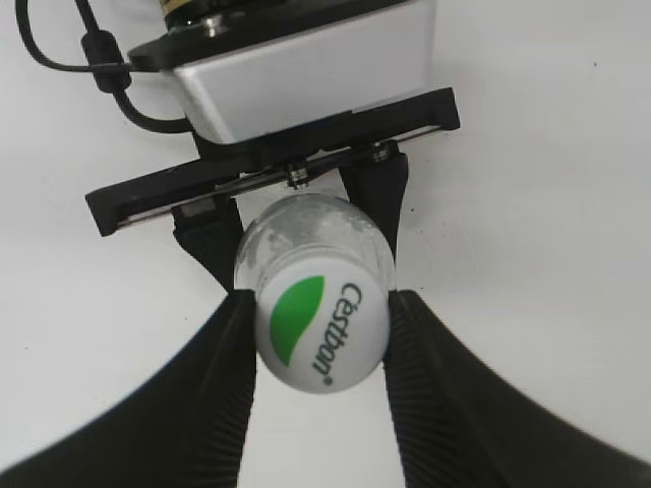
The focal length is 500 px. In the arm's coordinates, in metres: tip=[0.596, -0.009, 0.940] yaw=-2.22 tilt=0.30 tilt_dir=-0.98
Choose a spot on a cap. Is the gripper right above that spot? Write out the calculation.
Cap: at (320, 330)
Going straight down, the gripper lands at: (323, 329)
Error right in the image: about -0.002 m
Error up in the image: about 0.002 m
Image right, in the arm's axes = (cos(yaw), sin(yaw)) = (cos(-2.22), sin(-2.22)) = (-0.605, -0.797)
Image up, in the arm's axes = (-sin(yaw), cos(yaw)) = (0.797, -0.605)
Move = error right * image right + error up * image up = -0.002 * (-0.605, -0.797) + 0.002 * (0.797, -0.605) = (0.003, 0.000) m
New position = tip + move = (0.596, -0.009) + (0.003, 0.000) = (0.599, -0.009) m
Distance to move = sqrt(0.003^2 + 0.000^2) = 0.003 m
Lined up (within 0.02 m)? 0.003 < 0.02, so yes
